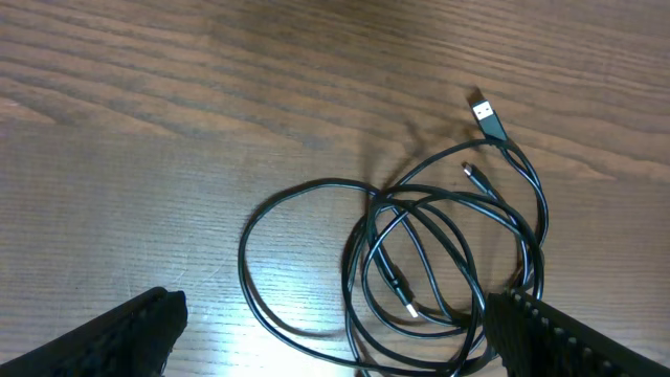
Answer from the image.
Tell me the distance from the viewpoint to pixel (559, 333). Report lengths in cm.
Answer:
Pixel (559, 333) appears at a camera distance of 6.9 centimeters.
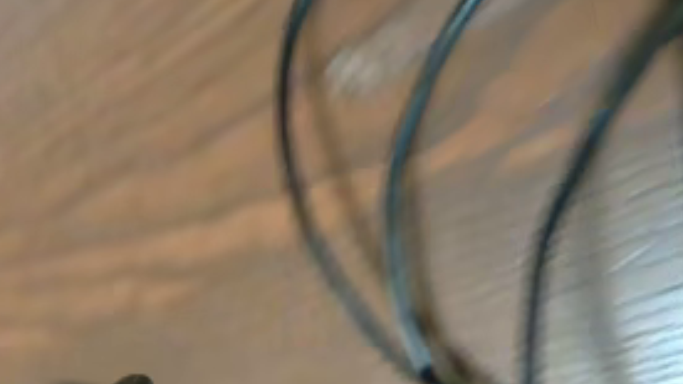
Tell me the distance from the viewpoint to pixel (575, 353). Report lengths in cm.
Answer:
Pixel (575, 353) appears at a camera distance of 22.2 centimeters.
